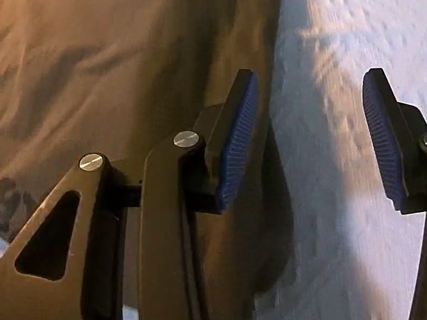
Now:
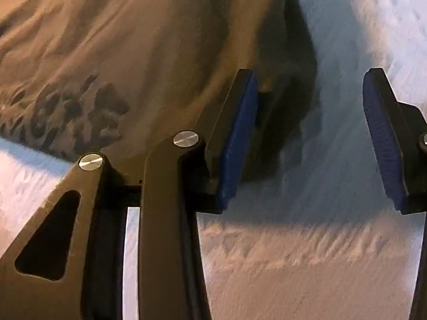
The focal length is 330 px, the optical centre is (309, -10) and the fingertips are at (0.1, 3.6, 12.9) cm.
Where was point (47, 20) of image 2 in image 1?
[1, 82]
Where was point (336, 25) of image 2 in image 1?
[314, 171]
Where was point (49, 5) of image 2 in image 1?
[3, 62]
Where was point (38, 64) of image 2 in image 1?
out of view
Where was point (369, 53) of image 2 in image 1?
[348, 208]
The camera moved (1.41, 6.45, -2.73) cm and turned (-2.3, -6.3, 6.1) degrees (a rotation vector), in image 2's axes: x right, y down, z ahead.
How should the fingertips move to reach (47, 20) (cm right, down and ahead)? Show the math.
In image 1: (1, 82)
Lens distortion: too large to triangulate
Depth by eye ~ 22.3 cm
Right of the camera ~ -23.1 cm
Down from the camera ~ 2.6 cm
From the fingertips = (right, down, depth) - fingertips = (-23.1, 2.6, 22.3) - (0.1, 3.6, 12.9) = (-23.2, -1.0, 9.4) cm
Between the fingers? no
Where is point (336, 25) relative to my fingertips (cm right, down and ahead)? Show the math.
In image 1: (314, 171)
Lens distortion: too large to triangulate
Depth by eye ~ 17.6 cm
Right of the camera = (x - centre x) * depth / focal length = (336 - 309) * 17.6 / 330 = 1.4 cm
Down from the camera = (y - centre y) * depth / focal length = (25 - (-10)) * 17.6 / 330 = 1.9 cm
From the fingertips = (right, down, depth) - fingertips = (1.4, 1.9, 17.6) - (0.1, 3.6, 12.9) = (1.3, -1.7, 4.7) cm
Between the fingers? no
